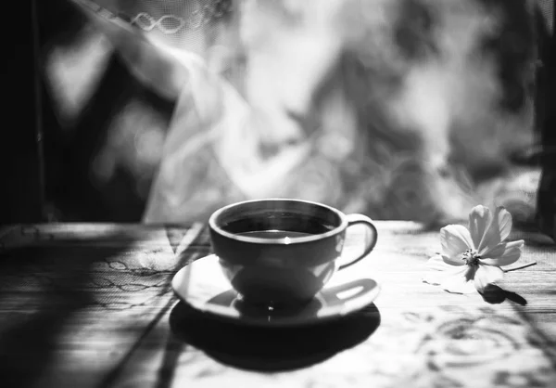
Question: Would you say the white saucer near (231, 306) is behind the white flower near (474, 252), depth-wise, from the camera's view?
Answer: Nope

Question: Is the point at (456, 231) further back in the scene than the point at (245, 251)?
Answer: Yep

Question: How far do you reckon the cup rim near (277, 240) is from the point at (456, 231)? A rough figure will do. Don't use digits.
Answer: Seven inches

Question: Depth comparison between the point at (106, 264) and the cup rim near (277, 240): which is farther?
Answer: The point at (106, 264)

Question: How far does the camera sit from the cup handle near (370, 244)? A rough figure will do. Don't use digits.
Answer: Twenty-four inches

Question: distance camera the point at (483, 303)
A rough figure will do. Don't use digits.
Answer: Twenty-four inches

